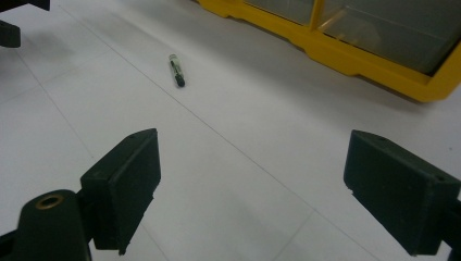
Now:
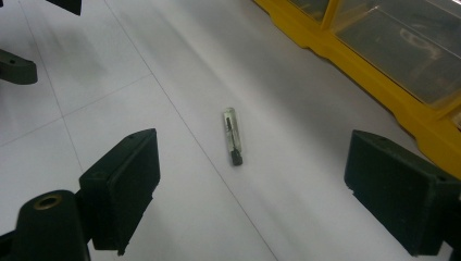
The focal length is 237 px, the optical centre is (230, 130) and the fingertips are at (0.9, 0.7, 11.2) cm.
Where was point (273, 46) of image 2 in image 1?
[204, 20]
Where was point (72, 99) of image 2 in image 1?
[47, 73]
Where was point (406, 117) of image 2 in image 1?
[294, 36]
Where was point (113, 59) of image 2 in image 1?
[79, 45]
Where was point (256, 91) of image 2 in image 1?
[193, 46]
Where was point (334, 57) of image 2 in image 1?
[246, 15]
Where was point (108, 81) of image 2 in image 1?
[76, 58]
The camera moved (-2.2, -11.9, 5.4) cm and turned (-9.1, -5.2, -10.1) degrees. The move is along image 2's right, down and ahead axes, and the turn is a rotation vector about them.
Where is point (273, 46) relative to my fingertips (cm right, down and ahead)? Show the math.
Same point in image 1: (204, 20)
Lens distortion: small
Corrected for the turn = (204, 20) rotated by (9.1, 5.2, 10.1) degrees = (249, -31)
Disparity in y = -31 − 46 = -77 px
Pixels from centre = -31 − 130 = -161 px
Depth = (focal length × move down − pixels from centre × move ahead) ÷ disparity = (237 × (-11.9) − (-161) × 5.4) ÷ (-77) = (-2820.3 − (-869.4)) ÷ (-77) = -1950.9 ÷ (-77) = 25.3 cm
Right of the camera = (x − centre x) × depth ÷ focal length = (273 − 230) × 25.3 ÷ 237 = 4.6 cm
Down from the camera = (y − centre y) × depth ÷ focal length = (46 − 130) × 25.3 ÷ 237 = -9.0 cm
From the fingertips = (right, down, depth) − fingertips = (4.6, -9.0, 25.3) − (0.9, 0.7, 11.2) = (3.7, -9.7, 14.1) cm
Would closing now pinch that exact spot? no
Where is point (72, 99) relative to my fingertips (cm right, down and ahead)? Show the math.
Same point in image 1: (47, 73)
Lens distortion: small
Corrected for the turn = (47, 73) rotated by (9.1, 5.2, 10.1) degrees = (85, 6)
Disparity in y = 6 − 99 = -93 px
Pixels from centre = 6 − 130 = -124 px
Depth = (focal length × move down − pixels from centre × move ahead) ÷ disparity = (237 × (-11.9) − (-124) × 5.4) ÷ (-93) = (-2820.3 − (-669.6)) ÷ (-93) = -2150.7 ÷ (-93) = 23.1 cm
Right of the camera = (x − centre x) × depth ÷ focal length = (72 − 230) × 23.1 ÷ 237 = -15.4 cm
Down from the camera = (y − centre y) × depth ÷ focal length = (99 − 130) × 23.1 ÷ 237 = -3.0 cm
From the fingertips = (right, down, depth) − fingertips = (-15.4, -3.0, 23.1) − (0.9, 0.7, 11.2) = (-16.3, -3.7, 11.9) cm
Would closing now pinch that exact spot? no
